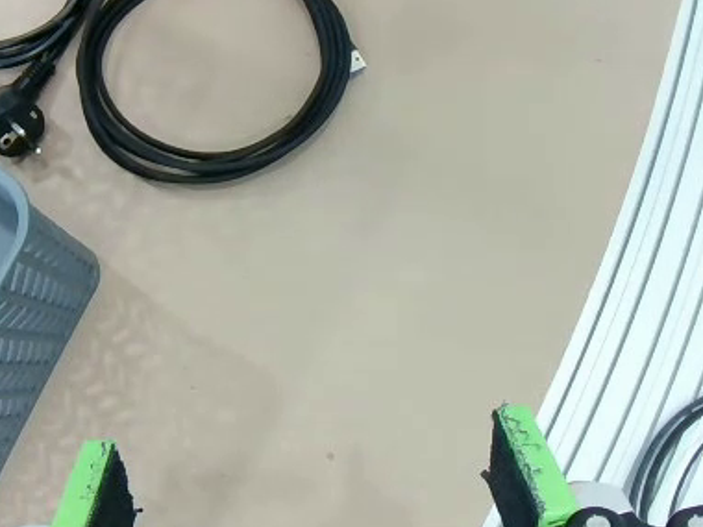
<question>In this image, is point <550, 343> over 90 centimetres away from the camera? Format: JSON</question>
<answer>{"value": false}</answer>
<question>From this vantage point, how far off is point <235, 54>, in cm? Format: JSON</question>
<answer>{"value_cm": 39.5}</answer>
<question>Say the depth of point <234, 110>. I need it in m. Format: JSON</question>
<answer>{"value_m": 0.390}</answer>
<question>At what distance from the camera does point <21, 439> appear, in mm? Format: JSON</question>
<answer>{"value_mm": 352}</answer>
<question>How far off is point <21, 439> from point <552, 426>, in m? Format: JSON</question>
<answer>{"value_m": 0.401}</answer>
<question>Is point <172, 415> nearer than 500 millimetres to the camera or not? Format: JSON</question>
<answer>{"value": true}</answer>
